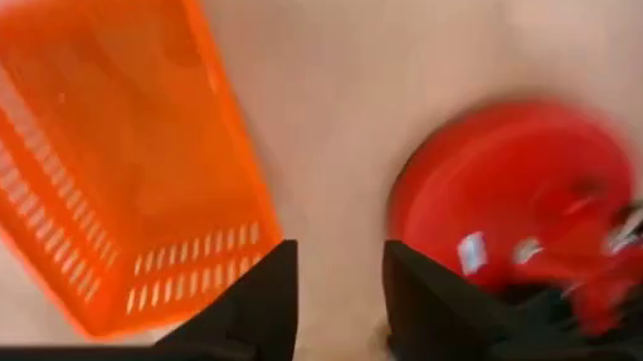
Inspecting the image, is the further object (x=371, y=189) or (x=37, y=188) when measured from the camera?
(x=371, y=189)

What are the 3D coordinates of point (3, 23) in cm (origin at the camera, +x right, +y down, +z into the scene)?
(-13.5, -6.7, 16.7)

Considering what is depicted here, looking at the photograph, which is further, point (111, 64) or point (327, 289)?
point (327, 289)

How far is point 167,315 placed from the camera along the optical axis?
0.198 m

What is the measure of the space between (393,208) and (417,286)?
0.158 m

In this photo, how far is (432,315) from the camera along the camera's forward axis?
7.5cm

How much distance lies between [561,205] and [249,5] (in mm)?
189

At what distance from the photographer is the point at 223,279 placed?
20.9 cm

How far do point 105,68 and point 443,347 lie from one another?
0.191 m

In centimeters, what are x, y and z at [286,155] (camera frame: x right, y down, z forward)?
(-1.9, -1.4, 22.2)

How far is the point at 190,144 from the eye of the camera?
0.695ft

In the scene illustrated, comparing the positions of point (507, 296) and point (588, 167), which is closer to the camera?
point (588, 167)

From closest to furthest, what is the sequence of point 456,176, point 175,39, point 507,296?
1. point 175,39
2. point 456,176
3. point 507,296

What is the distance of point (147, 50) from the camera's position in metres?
0.189

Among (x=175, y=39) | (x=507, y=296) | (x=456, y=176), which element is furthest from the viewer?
(x=507, y=296)

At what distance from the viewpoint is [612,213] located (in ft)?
0.715

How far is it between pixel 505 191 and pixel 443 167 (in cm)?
3.7

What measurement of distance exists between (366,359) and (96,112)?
0.247 m

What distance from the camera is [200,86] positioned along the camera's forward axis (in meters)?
0.199

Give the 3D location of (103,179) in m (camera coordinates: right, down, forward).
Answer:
(-0.117, -0.001, 0.214)

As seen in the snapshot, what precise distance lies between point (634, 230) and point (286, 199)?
0.175 metres

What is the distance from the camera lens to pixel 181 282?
8.42 inches

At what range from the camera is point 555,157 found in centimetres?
21.4
